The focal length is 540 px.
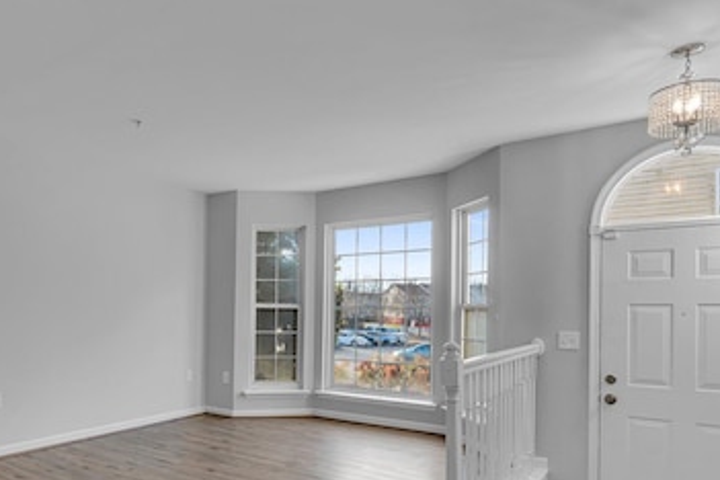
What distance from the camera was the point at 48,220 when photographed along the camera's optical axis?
4.25m

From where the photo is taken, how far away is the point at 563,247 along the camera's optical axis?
4.05 metres

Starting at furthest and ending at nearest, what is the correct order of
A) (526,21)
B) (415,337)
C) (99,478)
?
1. (415,337)
2. (99,478)
3. (526,21)

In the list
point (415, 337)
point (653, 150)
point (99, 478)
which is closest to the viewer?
point (99, 478)

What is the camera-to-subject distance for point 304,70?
3.08 meters

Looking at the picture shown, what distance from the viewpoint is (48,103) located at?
3322mm

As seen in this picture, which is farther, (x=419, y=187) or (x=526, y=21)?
(x=419, y=187)

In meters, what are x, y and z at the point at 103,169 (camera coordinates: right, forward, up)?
(-2.41, 4.80, 0.66)

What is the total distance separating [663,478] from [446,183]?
3.05 metres

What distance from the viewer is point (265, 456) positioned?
4168 mm

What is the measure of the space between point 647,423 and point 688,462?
0.30 m

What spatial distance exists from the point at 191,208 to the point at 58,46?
3.35 meters

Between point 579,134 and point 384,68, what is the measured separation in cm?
172

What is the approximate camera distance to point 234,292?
5.83 metres

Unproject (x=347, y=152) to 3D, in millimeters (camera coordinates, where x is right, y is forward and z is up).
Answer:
(-153, 4730, 706)

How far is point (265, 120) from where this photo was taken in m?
3.83

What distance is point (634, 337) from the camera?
12.3 ft

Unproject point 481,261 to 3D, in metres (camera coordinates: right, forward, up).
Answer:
(1.03, 5.10, -0.23)

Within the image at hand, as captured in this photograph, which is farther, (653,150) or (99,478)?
(653,150)

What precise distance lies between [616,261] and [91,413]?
437cm

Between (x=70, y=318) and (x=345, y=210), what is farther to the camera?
(x=345, y=210)

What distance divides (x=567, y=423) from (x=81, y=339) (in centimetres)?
398

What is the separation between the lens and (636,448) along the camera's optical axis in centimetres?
364
